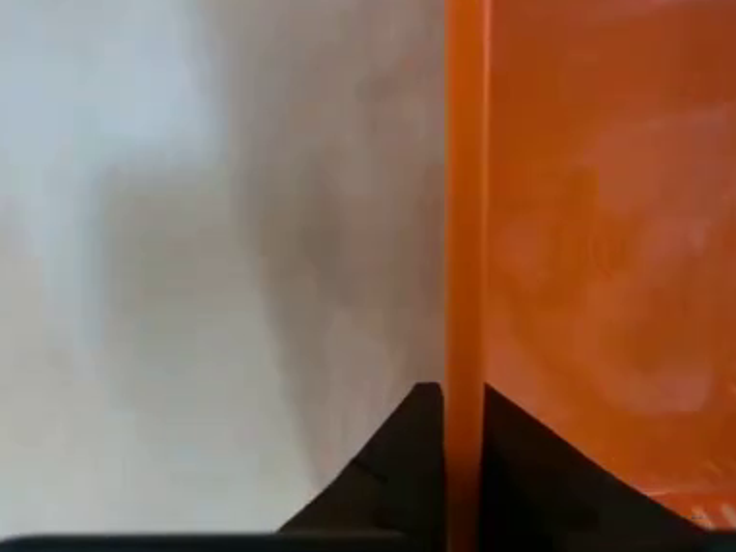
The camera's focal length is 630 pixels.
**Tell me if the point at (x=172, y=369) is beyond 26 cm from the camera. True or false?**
false

